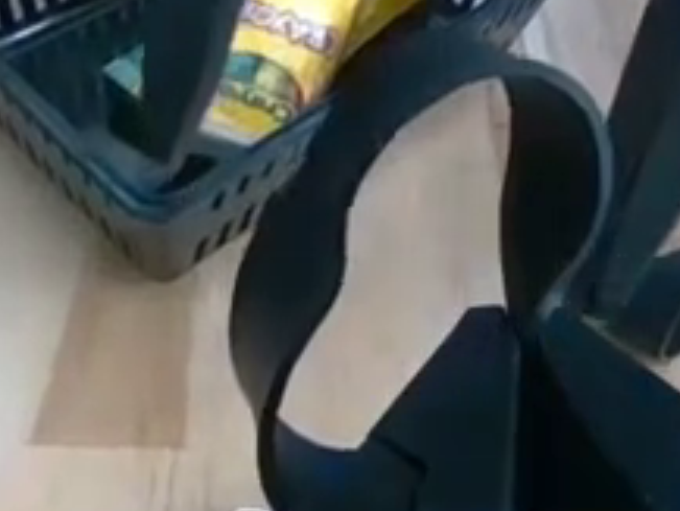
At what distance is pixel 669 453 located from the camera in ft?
0.232

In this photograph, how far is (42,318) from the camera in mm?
237

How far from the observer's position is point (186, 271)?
0.246m

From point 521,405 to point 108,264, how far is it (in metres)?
0.178

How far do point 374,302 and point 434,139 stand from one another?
57mm

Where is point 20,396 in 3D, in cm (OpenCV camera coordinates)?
(-6.7, 2.9, 22.6)

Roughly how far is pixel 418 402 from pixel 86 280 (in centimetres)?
17.6

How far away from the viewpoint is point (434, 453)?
72 mm

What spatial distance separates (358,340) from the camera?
245 millimetres

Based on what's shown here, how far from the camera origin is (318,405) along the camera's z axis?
234 millimetres

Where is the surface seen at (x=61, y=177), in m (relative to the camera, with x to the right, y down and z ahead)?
(-0.062, -0.018, 0.236)

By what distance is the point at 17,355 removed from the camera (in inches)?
9.10

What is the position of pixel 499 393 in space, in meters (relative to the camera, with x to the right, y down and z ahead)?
(0.013, 0.011, 0.082)

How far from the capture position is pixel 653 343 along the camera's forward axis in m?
0.243

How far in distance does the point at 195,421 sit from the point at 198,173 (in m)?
0.056

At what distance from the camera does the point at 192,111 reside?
0.387 ft
